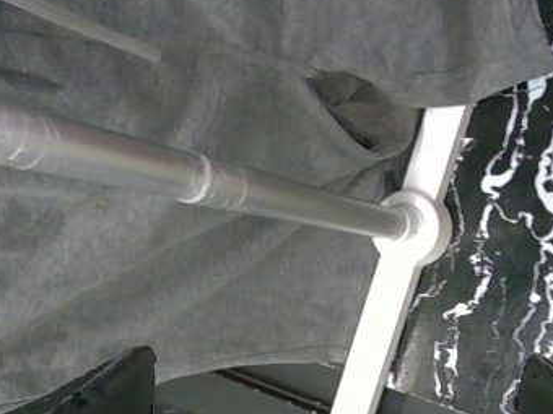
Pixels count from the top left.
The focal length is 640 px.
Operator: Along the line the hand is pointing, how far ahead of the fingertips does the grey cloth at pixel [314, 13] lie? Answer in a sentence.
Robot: Measured along the approach axis, the fingertips are short of the grey cloth by 23.2 cm.
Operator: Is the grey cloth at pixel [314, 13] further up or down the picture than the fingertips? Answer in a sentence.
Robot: In the picture, the grey cloth at pixel [314, 13] appears further up.
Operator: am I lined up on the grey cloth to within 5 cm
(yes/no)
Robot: yes
